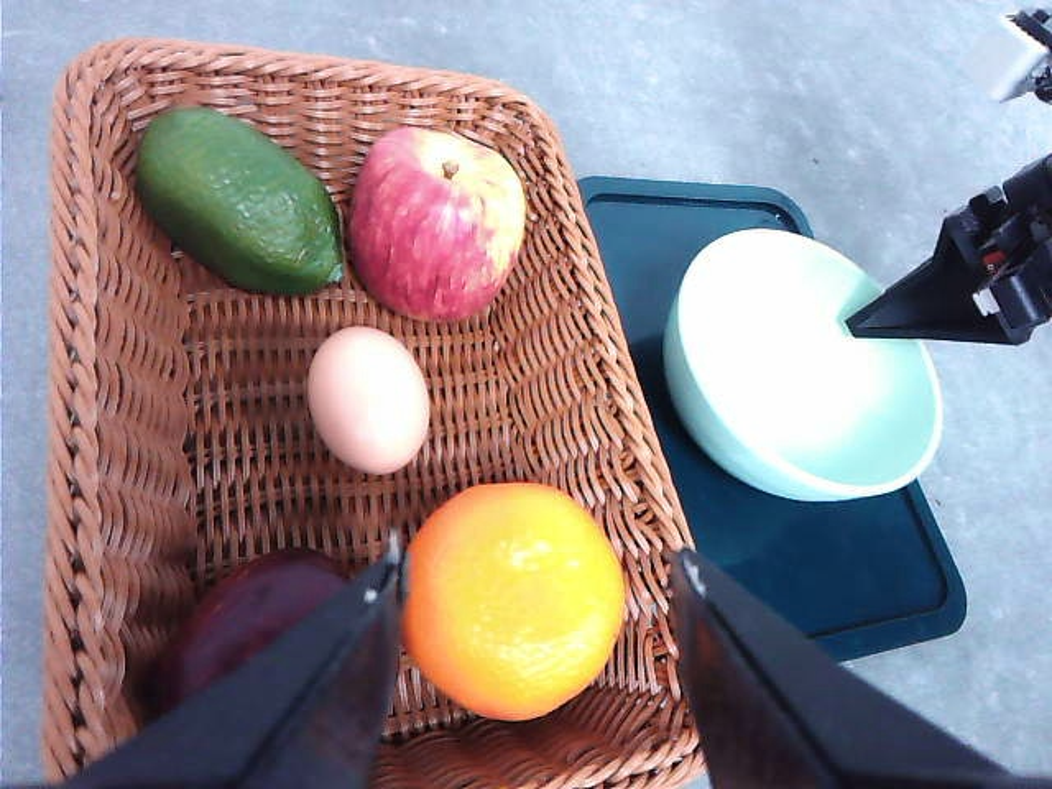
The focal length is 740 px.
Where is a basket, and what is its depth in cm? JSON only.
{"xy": [191, 469], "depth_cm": 27.3}
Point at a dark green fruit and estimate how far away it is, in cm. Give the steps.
Position in the image: (232, 196)
Endpoints: (201, 261), (282, 149)
Span in pixels = √((282 − 201)² + (261 − 149)²) = 138 px
Actual span ≈ 5.3 cm
Depth = focal length × actual span ÷ span in pixels = 740 × 5.3 ÷ 138 = 28.4 cm
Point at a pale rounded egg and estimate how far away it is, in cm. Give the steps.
Position in the image: (367, 390)
Endpoints: (368, 327), (368, 472)
Span in pixels = 472 − 327 = 145 px
Actual span ≈ 5.6 cm
Depth = focal length × actual span ÷ span in pixels = 740 × 5.6 ÷ 145 = 28.6 cm
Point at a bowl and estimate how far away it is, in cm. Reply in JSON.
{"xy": [812, 411], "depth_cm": 39.3}
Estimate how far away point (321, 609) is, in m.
0.10
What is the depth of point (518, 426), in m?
0.33
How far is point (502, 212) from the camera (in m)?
0.29
